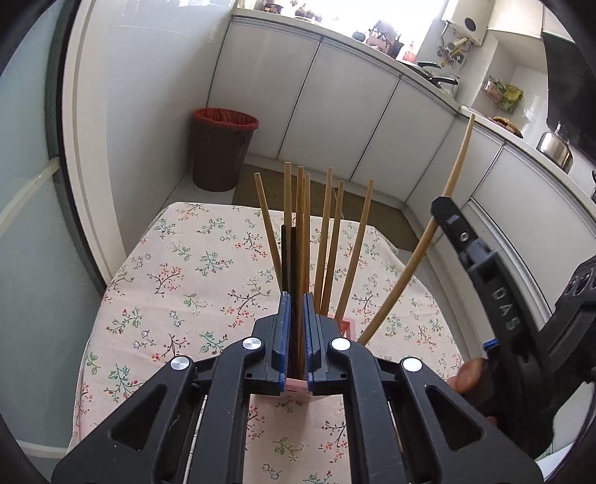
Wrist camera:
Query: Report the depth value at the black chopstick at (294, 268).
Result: 17.2 cm
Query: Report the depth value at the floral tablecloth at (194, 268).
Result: 31.2 cm
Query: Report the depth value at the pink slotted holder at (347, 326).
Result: 21.4 cm
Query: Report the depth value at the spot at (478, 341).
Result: 64.8 cm
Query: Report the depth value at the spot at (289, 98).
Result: 86.7 cm
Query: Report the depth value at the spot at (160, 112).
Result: 47.4 cm
